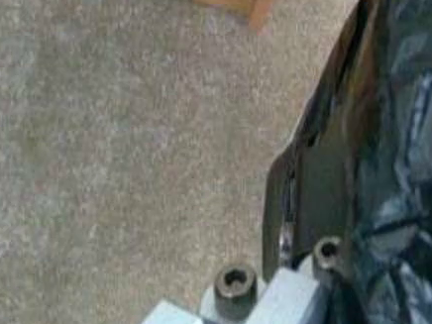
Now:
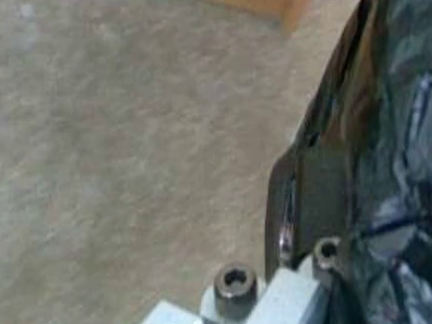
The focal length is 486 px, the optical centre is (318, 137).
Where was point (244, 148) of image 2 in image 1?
[210, 150]
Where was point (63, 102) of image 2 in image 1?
[15, 109]
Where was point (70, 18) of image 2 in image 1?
[21, 18]
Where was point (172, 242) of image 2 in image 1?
[136, 252]
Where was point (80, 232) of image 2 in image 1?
[36, 246]
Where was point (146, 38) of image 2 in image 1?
[104, 37]
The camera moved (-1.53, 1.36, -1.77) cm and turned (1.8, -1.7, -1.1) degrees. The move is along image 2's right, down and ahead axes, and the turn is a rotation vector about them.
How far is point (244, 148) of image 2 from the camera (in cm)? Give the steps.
Same point in image 1: (210, 150)
Lens distortion: small
With the camera's turn undone = (210, 150) rotated by (-1.8, 1.7, 1.1) degrees = (225, 163)
Parallax in x = 225 - 244 = -19 px
Pixels from centre = 225 - 318 = -93 px
Depth = (focal length · move right - pixels from centre · move ahead) / parallax = (486 · (-1.53) - (-93) · (-1.77)) / (-19) = (-743.58 - 164.61) / (-19) = -908.19 / (-19) = 47.8 cm
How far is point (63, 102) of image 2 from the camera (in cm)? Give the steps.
Same point in image 1: (15, 109)
Lens distortion: small, but non-square pixels can throw off triangulation
Estimated depth ≈ 43.5 cm
